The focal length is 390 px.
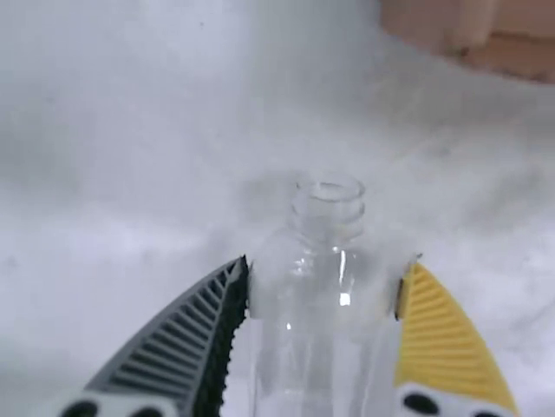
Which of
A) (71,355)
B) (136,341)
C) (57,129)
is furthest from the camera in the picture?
(71,355)

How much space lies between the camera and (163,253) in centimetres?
14.1

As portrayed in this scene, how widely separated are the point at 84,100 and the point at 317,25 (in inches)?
2.81

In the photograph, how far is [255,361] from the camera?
0.15m

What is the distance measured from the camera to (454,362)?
0.289ft

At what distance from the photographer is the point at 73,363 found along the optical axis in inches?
6.52

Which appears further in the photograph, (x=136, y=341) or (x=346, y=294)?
(x=346, y=294)

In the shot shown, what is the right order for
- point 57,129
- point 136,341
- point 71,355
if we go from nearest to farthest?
point 136,341, point 57,129, point 71,355

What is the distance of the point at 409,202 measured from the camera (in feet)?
0.42

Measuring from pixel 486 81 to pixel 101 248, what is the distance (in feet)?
0.45

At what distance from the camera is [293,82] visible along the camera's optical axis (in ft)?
0.37

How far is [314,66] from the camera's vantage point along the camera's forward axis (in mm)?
112

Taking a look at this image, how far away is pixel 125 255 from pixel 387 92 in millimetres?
104

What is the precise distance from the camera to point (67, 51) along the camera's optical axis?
0.366 ft

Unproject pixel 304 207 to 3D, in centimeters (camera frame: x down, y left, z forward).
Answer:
(-0.1, -0.9, 12.9)

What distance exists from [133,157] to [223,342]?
0.07 meters

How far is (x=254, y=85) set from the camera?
0.376ft

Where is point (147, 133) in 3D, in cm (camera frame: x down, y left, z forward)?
(-2.4, 4.0, 12.1)

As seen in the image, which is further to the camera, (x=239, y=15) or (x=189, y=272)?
(x=189, y=272)

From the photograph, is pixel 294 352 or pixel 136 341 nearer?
pixel 136 341

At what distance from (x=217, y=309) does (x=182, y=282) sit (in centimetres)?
4.7

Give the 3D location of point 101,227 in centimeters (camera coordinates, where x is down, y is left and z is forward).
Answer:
(0.6, 6.1, 13.6)

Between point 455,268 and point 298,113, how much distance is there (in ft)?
0.26
